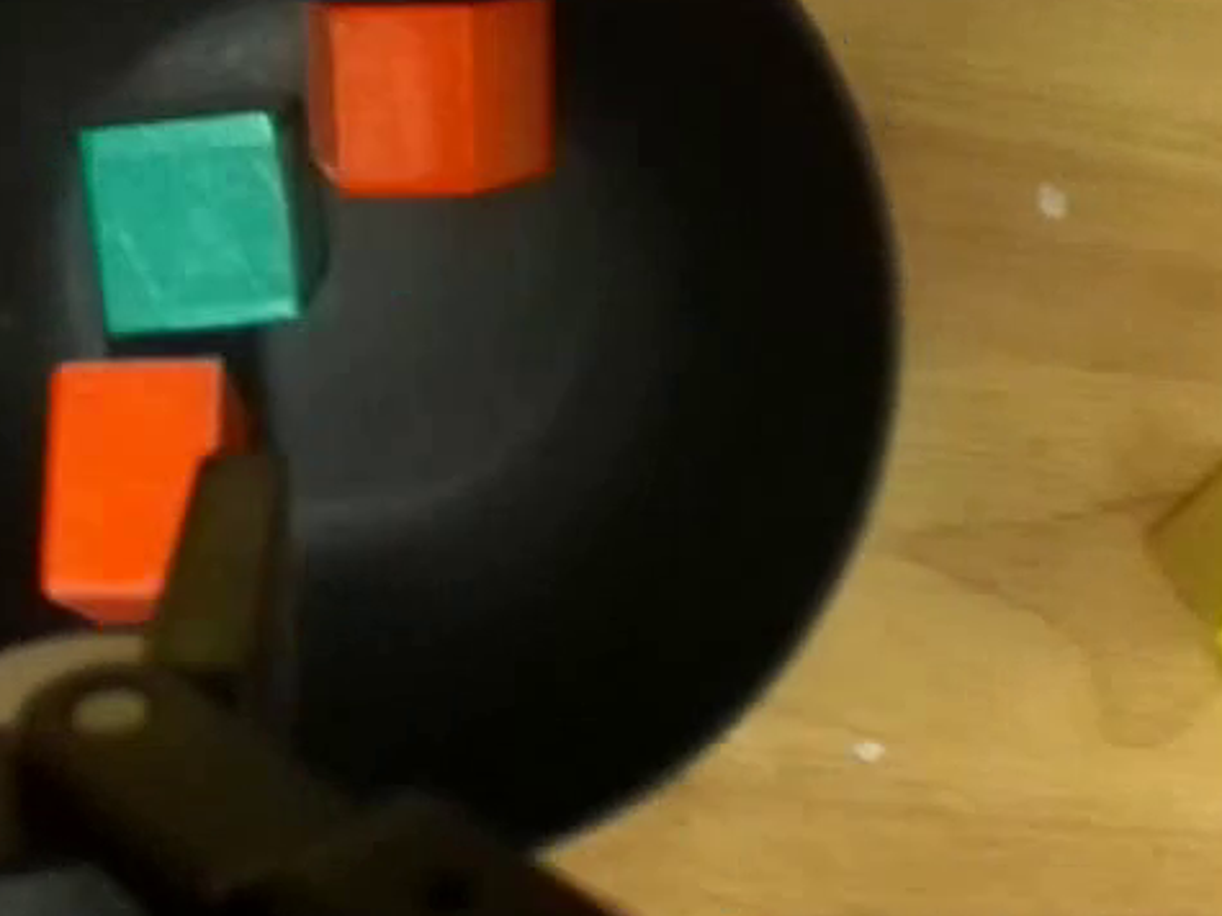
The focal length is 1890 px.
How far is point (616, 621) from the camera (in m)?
0.309
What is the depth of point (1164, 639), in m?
0.343
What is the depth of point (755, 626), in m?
0.281
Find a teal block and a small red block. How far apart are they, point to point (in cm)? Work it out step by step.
Teal block: pixel (194, 181), depth ≈ 29.3 cm
Small red block: pixel (433, 73), depth ≈ 27.6 cm
Offset across the image ≈ 4.0 cm
Depth offset = 29.3 - 27.6 = 1.7 cm
Straight-line distance = √(offset across the image² + depth offset²) = √(4.0² + 1.7²) = 4.3 cm
